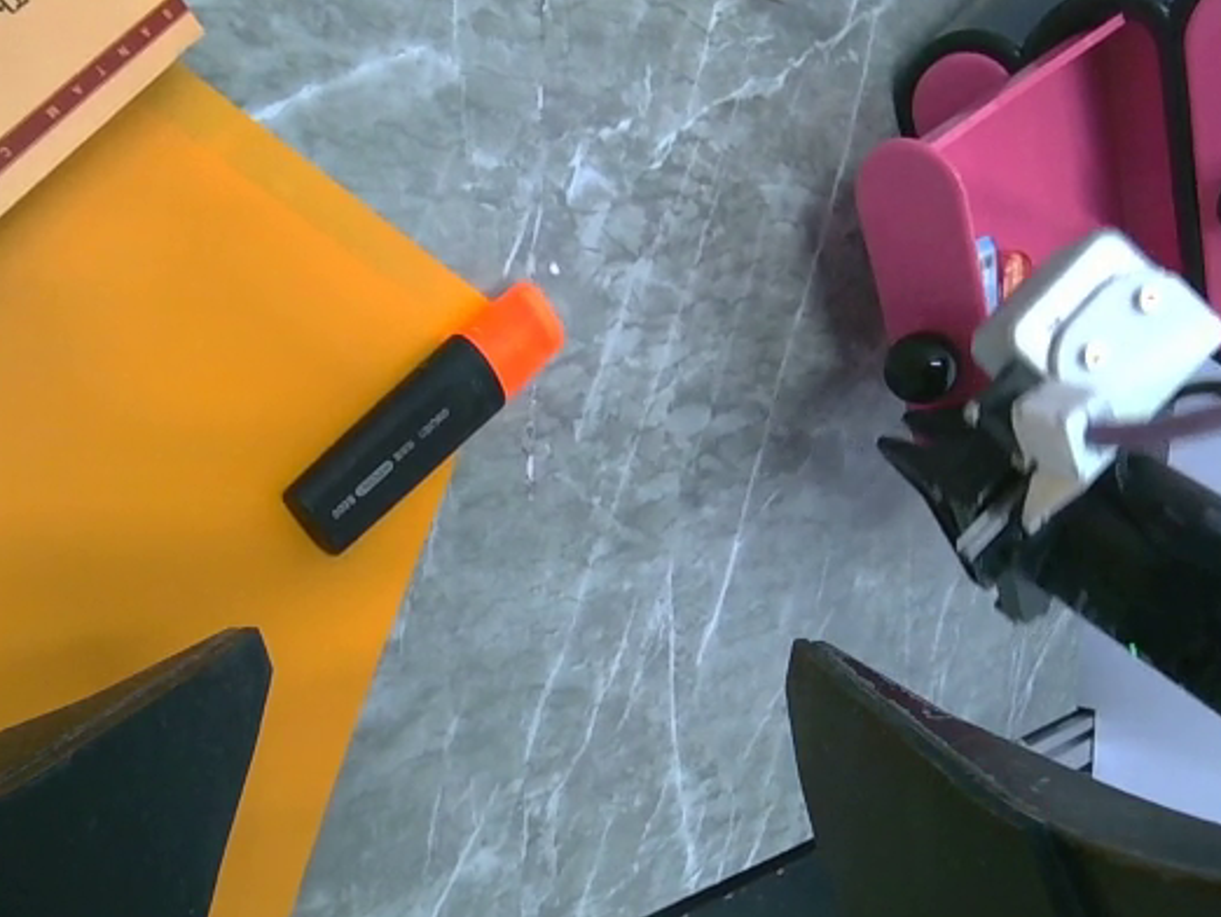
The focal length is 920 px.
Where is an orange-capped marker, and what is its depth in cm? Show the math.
Location: (487, 363)
Edge pixels: (398, 384), (457, 448)
Size in pixels = sqrt((457 - 398)**2 + (448 - 384)**2) = 87 px
Physical size ~ 2.5 cm
Depth = focal length * physical size / size in pixels = 920 * 2.5 / 87 = 26.4 cm
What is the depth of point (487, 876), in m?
0.320
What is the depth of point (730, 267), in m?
0.383
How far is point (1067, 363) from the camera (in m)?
0.236
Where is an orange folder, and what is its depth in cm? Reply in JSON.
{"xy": [61, 447], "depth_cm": 21.4}
